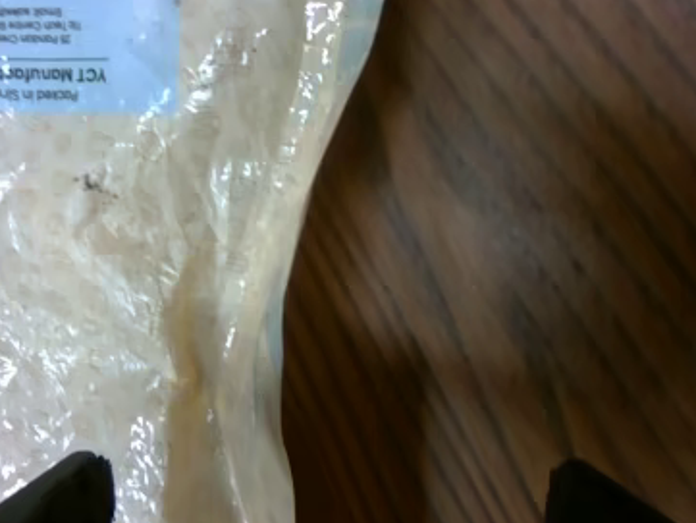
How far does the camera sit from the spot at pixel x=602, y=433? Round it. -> 13 cm
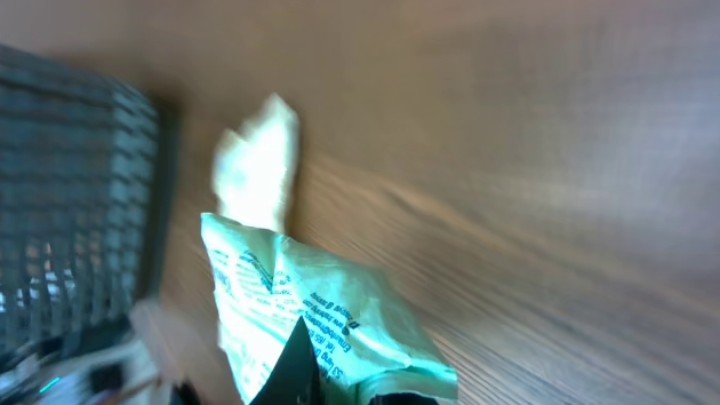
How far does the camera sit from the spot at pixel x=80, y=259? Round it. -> 49 cm
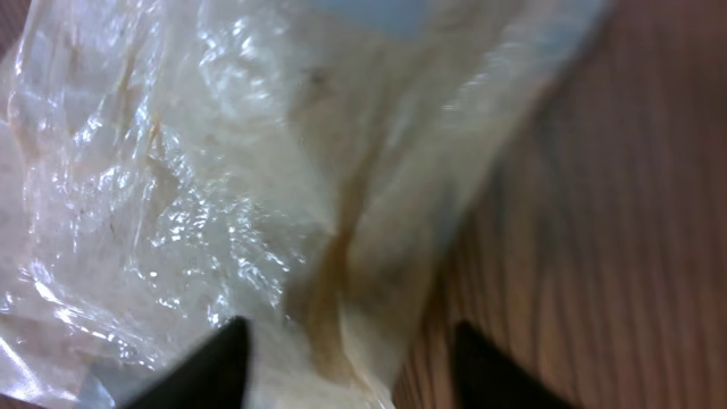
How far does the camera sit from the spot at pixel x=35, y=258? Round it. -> 14 cm
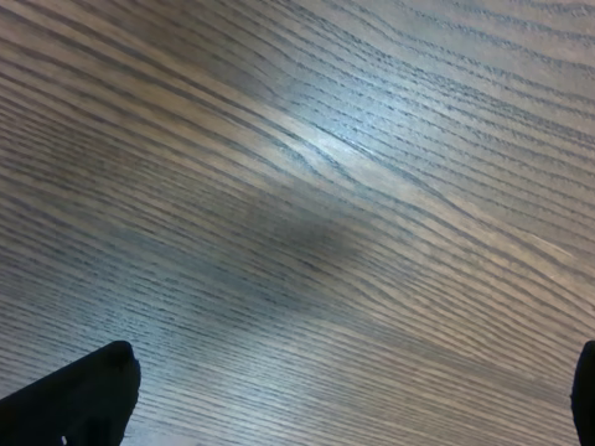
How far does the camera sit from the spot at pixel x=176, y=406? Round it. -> 20 cm
